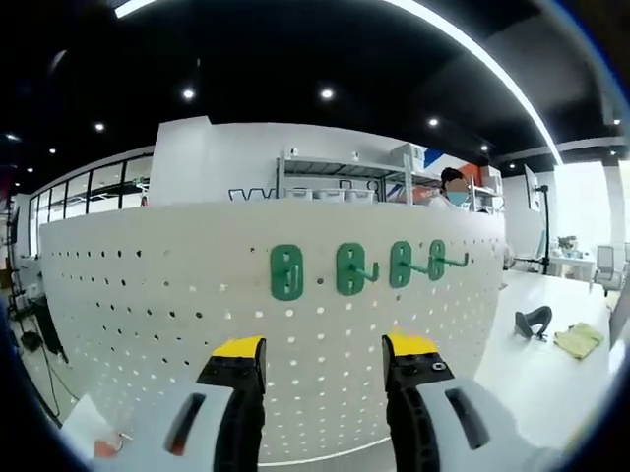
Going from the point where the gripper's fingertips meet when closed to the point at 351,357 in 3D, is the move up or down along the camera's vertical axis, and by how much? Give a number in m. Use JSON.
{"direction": "down", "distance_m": 0.063}

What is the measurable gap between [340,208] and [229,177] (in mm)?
2526

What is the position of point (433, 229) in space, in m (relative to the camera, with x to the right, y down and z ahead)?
(0.118, -0.012, 0.194)

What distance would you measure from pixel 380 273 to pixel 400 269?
0.071ft

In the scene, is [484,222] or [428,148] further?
[428,148]

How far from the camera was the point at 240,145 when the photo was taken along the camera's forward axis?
2310mm

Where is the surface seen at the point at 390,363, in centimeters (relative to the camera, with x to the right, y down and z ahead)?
(2.9, 5.1, 7.2)

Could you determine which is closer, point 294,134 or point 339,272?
point 339,272

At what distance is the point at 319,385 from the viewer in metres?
0.172

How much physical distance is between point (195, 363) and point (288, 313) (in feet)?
0.345

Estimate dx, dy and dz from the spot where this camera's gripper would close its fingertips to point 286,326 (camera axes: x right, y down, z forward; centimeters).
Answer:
(-2.5, 2.1, 3.6)

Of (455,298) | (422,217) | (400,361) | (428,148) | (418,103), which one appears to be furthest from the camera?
(428,148)

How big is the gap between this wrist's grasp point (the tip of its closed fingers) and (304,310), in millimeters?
41

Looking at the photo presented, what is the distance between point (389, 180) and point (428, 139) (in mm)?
1274

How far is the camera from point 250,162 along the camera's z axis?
7.773 ft

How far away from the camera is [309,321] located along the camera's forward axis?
0.165 m

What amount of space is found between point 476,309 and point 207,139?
2877mm

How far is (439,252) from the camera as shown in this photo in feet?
0.649

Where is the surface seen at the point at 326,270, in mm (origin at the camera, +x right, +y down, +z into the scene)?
(5, 24, 166)

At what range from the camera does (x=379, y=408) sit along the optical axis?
0.650 feet

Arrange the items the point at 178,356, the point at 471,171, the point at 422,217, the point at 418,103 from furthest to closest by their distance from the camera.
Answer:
the point at 471,171, the point at 418,103, the point at 422,217, the point at 178,356

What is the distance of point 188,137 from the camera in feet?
6.456

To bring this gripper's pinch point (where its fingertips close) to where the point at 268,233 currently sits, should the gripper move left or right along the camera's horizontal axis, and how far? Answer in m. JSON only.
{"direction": "left", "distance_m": 0.036}

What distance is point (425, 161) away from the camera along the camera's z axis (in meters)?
3.124

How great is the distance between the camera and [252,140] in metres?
2.353

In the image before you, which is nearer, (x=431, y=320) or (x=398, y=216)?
(x=398, y=216)

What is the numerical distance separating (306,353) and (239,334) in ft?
0.200
